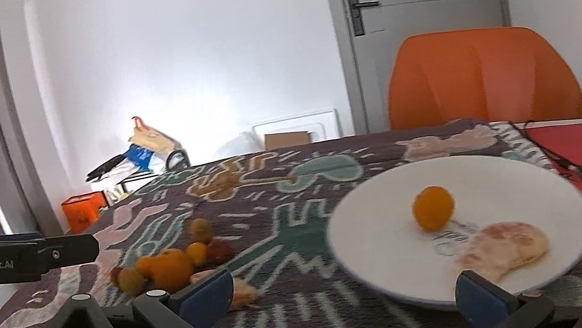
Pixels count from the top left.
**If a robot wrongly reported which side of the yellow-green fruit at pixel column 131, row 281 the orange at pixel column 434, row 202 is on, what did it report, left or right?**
Left

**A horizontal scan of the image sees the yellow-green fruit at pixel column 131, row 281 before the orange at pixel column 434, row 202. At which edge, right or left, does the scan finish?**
Right

